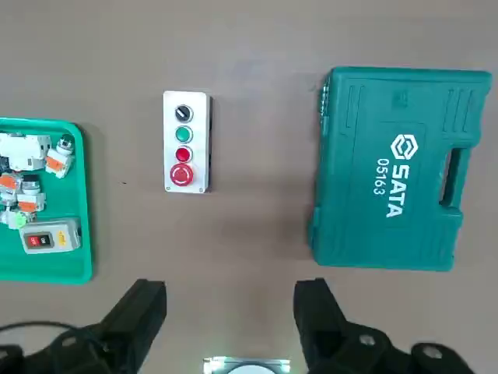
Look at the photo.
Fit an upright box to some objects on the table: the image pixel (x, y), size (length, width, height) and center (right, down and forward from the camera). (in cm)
- green plastic tool case: [396, 145], [33.5, 25.9, 7.6], [24.6, -2.8, 53.3] cm

